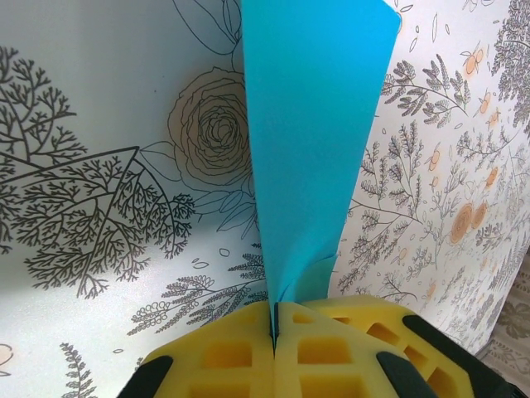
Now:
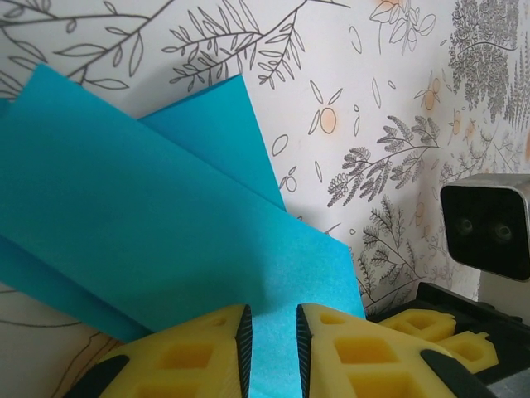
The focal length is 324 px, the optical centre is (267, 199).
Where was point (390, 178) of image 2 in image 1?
[422, 109]
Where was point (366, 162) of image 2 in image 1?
[410, 81]
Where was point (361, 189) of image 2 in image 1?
[400, 100]
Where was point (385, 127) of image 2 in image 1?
[432, 62]
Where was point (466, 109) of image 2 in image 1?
[496, 96]
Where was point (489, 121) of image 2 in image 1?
[511, 124]
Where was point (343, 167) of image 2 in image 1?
[394, 72]
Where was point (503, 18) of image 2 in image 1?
out of view
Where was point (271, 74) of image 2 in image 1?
out of view
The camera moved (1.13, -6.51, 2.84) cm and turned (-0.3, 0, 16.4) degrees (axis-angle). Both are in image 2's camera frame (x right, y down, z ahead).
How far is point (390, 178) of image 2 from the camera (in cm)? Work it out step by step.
Match in image 1: (422, 109)
Lens distortion: small
Corrected for the turn = (422, 109) rotated by (0.3, 0, -16.4) degrees = (390, 67)
Disparity in y = 67 - 178 = -111 px
Pixels from centre = 67 - 199 = -132 px
Depth = (focal length · move down - pixels from centre · move ahead) / disparity = (324 · (-6.51) - (-132) · 2.84) / (-111) = (-2109.24 - (-374.88)) / (-111) = -1734.36 / (-111) = 15.6 cm
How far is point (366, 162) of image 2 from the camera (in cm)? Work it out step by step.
Match in image 1: (410, 81)
Lens distortion: small
Corrected for the turn = (410, 81) rotated by (0.3, 0, -16.4) degrees = (371, 43)
Disparity in y = 43 - 162 = -119 px
Pixels from centre = 43 - 199 = -156 px
Depth = (focal length · move down - pixels from centre · move ahead) / disparity = (324 · (-6.51) - (-156) · 2.84) / (-119) = (-2109.24 - (-443.04)) / (-119) = -1666.2 / (-119) = 14.0 cm
